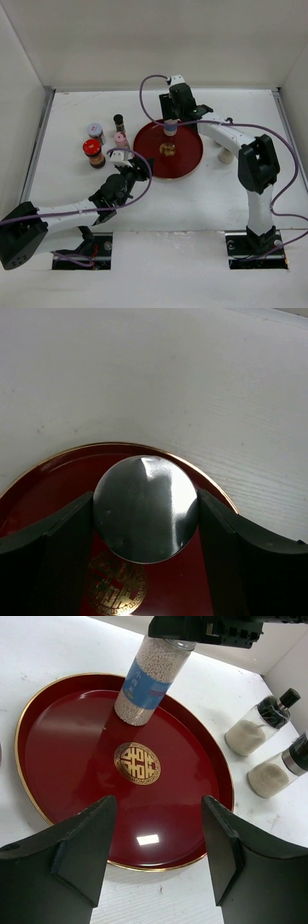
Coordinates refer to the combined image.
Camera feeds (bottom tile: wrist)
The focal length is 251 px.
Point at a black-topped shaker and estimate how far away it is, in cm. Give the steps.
Pixel: (262, 722)
Endpoints: (232, 749), (295, 691)
Apparent size = √((295 - 232)² + (749 - 691)²) = 86 px
Physical size ≈ 14.4 cm
Depth = focal length · physical size / apparent size = 251 · 14.4 / 86 = 42.0 cm
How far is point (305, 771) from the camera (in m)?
0.395
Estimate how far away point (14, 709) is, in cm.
30.5
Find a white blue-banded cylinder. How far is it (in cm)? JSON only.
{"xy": [148, 675], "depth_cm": 31.4}
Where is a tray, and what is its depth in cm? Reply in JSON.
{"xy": [67, 763], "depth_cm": 29.7}
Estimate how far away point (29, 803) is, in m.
0.257
